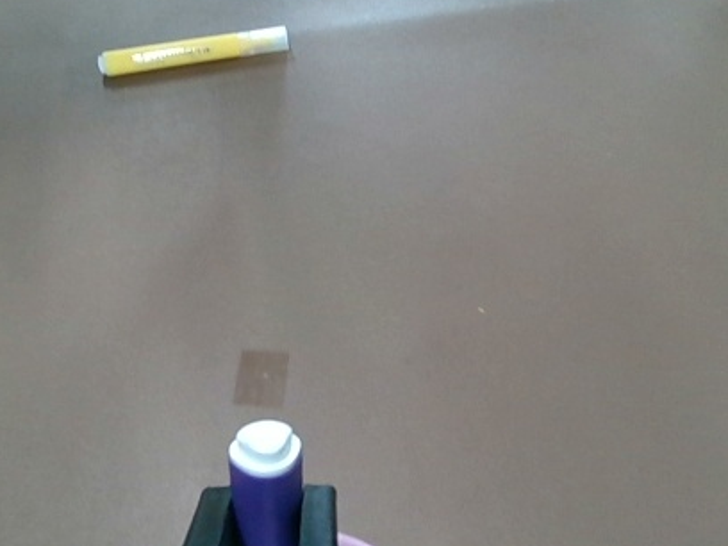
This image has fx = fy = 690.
### Let me know the depth of the table near (191, 170).
42.7 centimeters

### Am I right that the purple pen near (266, 545) is closer to the camera than the spot at (423, 0), or not? (yes/no)
yes

### Who is nearer to the camera, the spot at (648, 18) or the spot at (420, 118)?
the spot at (420, 118)

### what is distance between the table near (191, 170) and the purple pen near (266, 545)
32.2 centimeters

### From this vantage point, how far off is the spot at (598, 232)?
39.8 centimeters

### How much more distant than the spot at (600, 350) is the spot at (448, 82)?
13.0 centimeters

### The spot at (586, 111) is how far from the camera?
46.3 centimeters

### How far is the spot at (420, 118) located from the spot at (586, 111)?
10.9 centimeters

